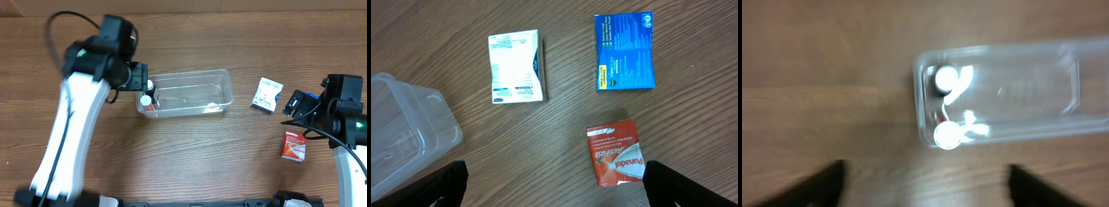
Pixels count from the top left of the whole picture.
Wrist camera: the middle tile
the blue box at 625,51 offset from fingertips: Right: 4.1 inches, up: 1.1 inches and forward: 8.0 inches.
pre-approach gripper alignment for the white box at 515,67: Left: 2.3 inches and up: 0.1 inches.
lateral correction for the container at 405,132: Left.
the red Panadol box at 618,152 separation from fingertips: 7.8 inches.
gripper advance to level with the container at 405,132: 8.9 inches.
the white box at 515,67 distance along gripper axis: 8.4 inches.
